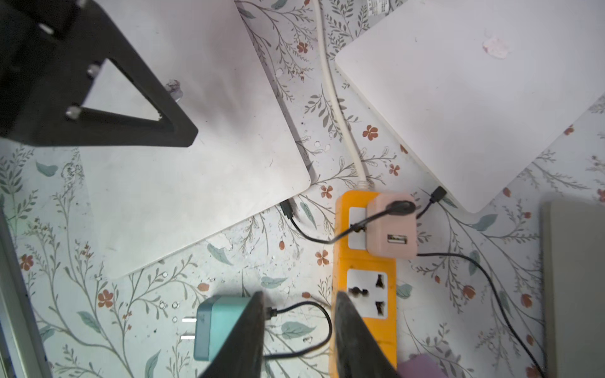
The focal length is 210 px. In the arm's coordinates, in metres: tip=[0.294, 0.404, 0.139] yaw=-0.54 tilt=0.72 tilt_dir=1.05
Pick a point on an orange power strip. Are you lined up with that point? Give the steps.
Orange power strip: pixel (363, 262)
Spot straight below the gripper: (302, 273)
Offset right in the image: about 0.051 m
Offset up in the image: about 0.012 m
Image right, in the arm's axes = (cos(yaw), sin(yaw)) = (cos(-0.54), sin(-0.54)) = (0.858, -0.514)
Image up, in the arm's axes = (-sin(yaw), cos(yaw)) = (0.514, 0.858)
Move = offset right * image right + offset up * image up = 0.051 * (0.858, -0.514) + 0.012 * (0.514, 0.858) = (0.050, -0.016) m
Goal = tip + move = (0.294, 0.404) + (0.050, -0.016) = (0.344, 0.388) m
Length of the move = sqrt(0.050^2 + (-0.016)^2) = 0.052 m
Lined up (within 0.02 m)? 0.052 >= 0.02, so no
